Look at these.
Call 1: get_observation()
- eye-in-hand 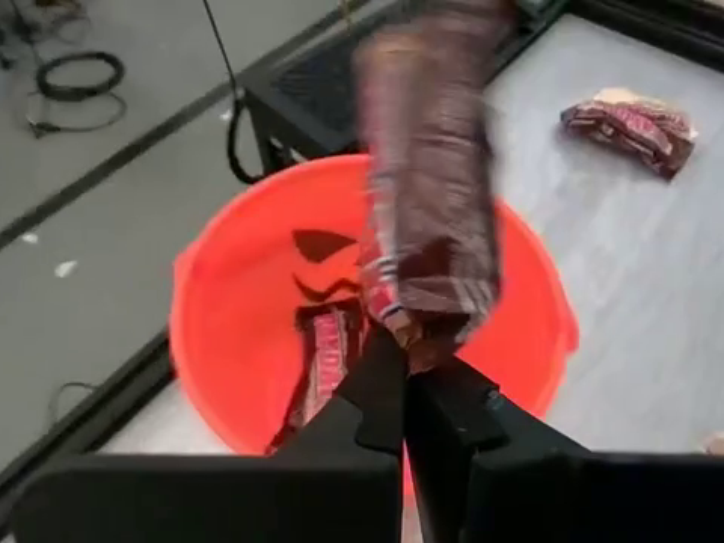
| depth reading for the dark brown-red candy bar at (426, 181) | 9.0 centimetres |
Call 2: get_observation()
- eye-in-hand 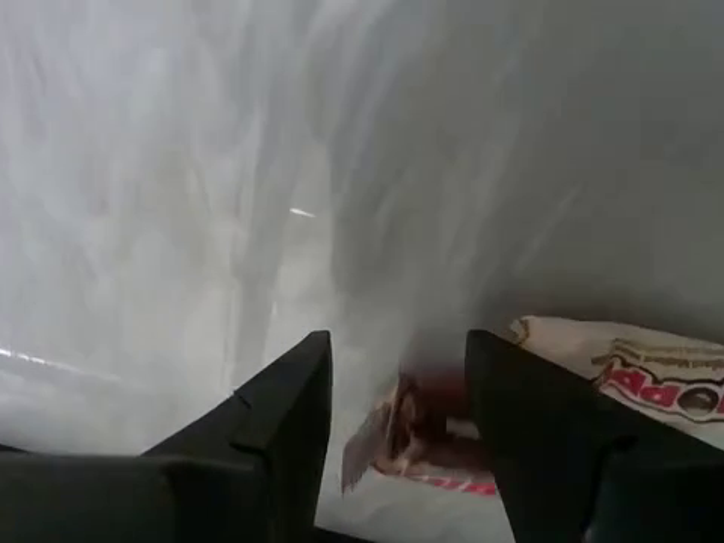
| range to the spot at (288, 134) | 11.0 centimetres |
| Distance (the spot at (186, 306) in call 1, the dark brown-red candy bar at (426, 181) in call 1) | 12.6 centimetres |
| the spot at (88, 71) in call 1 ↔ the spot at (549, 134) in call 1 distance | 190.4 centimetres |
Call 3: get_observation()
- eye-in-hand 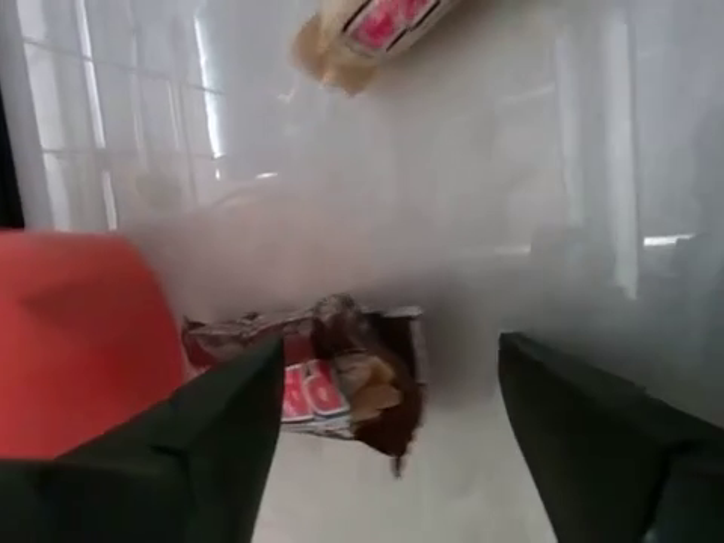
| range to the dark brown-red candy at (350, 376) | 12.2 centimetres |
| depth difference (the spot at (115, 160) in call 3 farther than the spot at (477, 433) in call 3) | 9.9 centimetres |
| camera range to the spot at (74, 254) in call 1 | 134.7 centimetres |
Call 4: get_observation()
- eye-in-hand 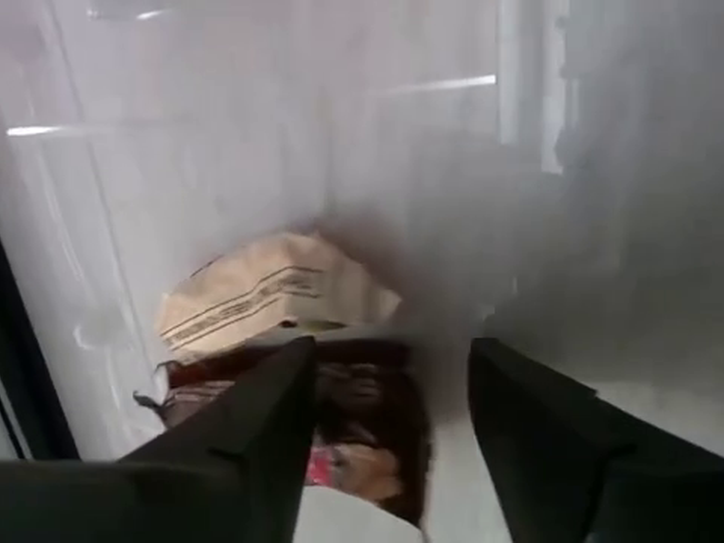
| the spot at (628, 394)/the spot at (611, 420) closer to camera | the spot at (611, 420) |
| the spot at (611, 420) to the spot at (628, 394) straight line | 5.2 centimetres |
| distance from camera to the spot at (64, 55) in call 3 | 25.5 centimetres |
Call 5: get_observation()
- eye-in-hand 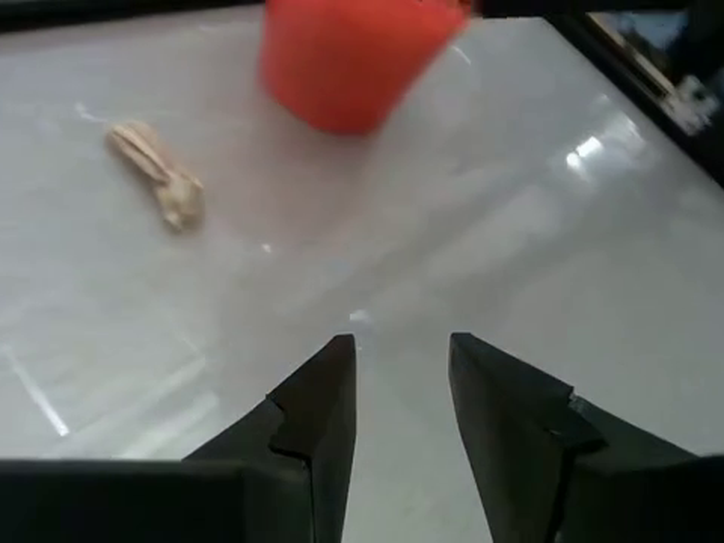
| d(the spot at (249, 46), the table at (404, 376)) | 29.4 centimetres |
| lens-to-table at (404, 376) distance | 30.3 centimetres |
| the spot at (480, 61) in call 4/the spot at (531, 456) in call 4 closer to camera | the spot at (531, 456) in call 4 |
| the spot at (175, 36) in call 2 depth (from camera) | 9.9 centimetres |
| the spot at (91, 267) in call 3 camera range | 18.1 centimetres |
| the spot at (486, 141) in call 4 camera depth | 10.8 centimetres |
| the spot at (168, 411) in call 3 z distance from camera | 6.8 centimetres |
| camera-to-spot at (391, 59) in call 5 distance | 32.1 centimetres |
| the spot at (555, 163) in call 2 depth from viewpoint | 10.8 centimetres |
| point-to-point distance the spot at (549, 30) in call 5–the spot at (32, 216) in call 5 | 71.6 centimetres |
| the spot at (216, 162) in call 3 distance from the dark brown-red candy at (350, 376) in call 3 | 11.2 centimetres |
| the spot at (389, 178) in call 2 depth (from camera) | 11.5 centimetres |
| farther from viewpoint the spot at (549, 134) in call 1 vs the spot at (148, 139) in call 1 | the spot at (148, 139) in call 1 |
